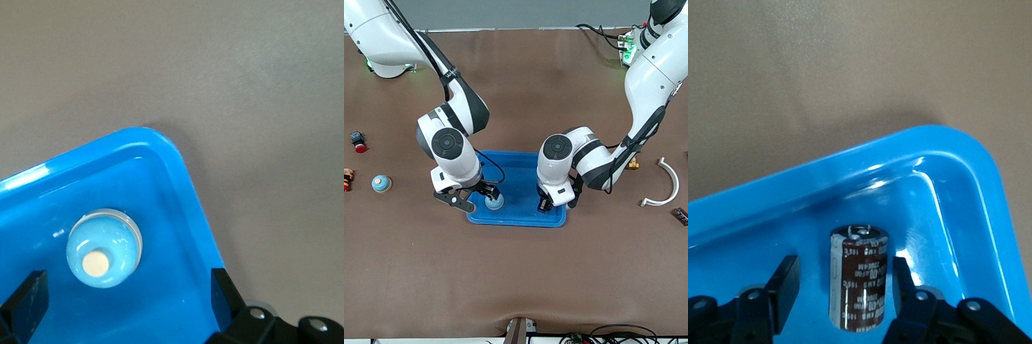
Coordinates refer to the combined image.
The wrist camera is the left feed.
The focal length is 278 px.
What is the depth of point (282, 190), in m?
0.24
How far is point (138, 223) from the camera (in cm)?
24.7
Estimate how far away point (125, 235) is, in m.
0.22
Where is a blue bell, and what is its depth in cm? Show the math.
Location: (100, 247)
Edge pixels: (75, 276), (132, 220)
Apparent span = √((132 − 75)² + (276 − 220)²) = 80 px
Actual span ≈ 6.3 cm
Distance = focal length × actual span ÷ apparent span = 278 × 6.3 ÷ 80 = 21.9 cm
